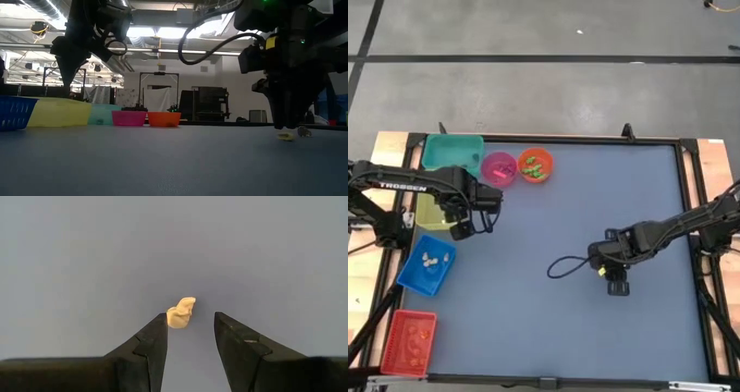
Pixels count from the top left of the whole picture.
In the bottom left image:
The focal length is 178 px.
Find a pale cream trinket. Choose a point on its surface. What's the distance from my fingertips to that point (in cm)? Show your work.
Where the fingertips would meet: at (190, 322), depth ~ 10.9 cm
Pale cream trinket: at (180, 311), depth ~ 12.0 cm
Ahead = object depth - fingertip depth = 12.0 - 10.9 = 1.1 cm
Right of the fingertips ~ -0.5 cm
Down from the fingertips ~ -0.6 cm
Total distance = sqrt(ahead**2 + right**2 + down**2) = sqrt(1.1**2 + (-0.5)**2 + (-0.6)**2) = 1.3 cm
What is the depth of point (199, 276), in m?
0.12
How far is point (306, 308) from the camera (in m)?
0.12
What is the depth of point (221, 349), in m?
0.09
